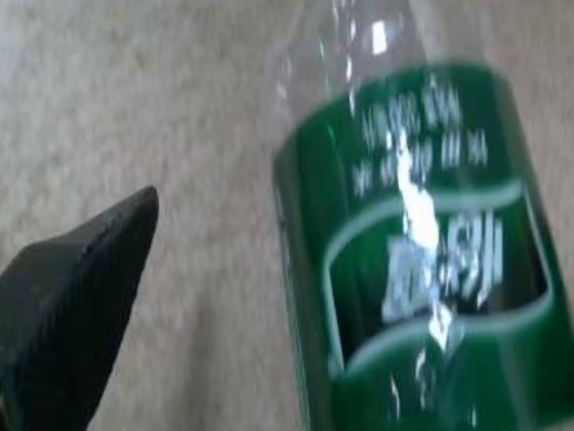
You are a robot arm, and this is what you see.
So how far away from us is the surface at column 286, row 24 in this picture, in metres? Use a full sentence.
Looking through the camera, the surface at column 286, row 24 is about 0.174 metres away.
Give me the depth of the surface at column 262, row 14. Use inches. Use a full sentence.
In camera coordinates, the surface at column 262, row 14 has a depth of 6.8 inches.
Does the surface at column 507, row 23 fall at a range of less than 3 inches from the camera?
No
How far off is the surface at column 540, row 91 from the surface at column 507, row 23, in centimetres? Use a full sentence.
The straight-line distance between the surface at column 507, row 23 and the surface at column 540, row 91 is 2.2 centimetres.
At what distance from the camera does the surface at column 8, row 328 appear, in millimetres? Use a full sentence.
From the viewpoint of this photo, the surface at column 8, row 328 is 80 millimetres away.
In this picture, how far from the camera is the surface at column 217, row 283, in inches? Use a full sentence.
The surface at column 217, row 283 sits 5.9 inches from the camera.
